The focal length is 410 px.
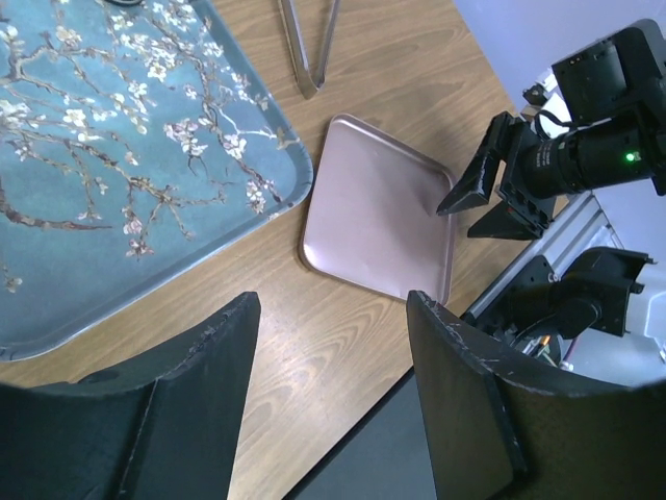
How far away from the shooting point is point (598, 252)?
429mm

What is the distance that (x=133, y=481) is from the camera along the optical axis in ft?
0.215

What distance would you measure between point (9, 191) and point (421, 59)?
1.632ft

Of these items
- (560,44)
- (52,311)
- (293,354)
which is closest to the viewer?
(52,311)

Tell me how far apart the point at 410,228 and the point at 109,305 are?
316mm

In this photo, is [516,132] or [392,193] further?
[392,193]

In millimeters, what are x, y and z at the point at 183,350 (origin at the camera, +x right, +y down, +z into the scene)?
(-35, 22, 92)

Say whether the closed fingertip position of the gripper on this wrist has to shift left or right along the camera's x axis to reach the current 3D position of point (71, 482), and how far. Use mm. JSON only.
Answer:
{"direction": "left", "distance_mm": 33}

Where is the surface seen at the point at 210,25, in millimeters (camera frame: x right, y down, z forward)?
(-125, -226, 401)

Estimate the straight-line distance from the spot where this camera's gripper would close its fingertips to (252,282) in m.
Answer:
0.232

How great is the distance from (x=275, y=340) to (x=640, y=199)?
62.7cm

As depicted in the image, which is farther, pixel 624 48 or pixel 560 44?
pixel 560 44

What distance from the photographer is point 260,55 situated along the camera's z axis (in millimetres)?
432

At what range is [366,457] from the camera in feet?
1.247

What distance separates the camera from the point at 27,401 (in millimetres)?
42

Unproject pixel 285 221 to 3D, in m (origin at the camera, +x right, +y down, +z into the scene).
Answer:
(-0.050, -0.031, 0.400)

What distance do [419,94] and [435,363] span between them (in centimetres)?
50.0

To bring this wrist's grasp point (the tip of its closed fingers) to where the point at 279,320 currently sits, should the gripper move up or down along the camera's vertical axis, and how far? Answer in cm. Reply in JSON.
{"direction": "down", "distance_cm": 4.4}

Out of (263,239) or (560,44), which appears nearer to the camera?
(263,239)

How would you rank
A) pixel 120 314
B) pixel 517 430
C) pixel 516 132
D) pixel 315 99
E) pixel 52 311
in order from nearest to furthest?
pixel 517 430, pixel 52 311, pixel 120 314, pixel 516 132, pixel 315 99

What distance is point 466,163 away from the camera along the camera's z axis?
0.555 m

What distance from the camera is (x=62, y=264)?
0.976 feet

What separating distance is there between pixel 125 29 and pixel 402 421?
45.1 cm

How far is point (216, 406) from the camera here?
10.0 centimetres

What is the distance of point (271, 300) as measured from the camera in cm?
37.4

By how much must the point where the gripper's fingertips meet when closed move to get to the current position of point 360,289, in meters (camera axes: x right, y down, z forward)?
(0.027, 0.020, 0.274)

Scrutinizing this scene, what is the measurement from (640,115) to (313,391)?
0.351 meters
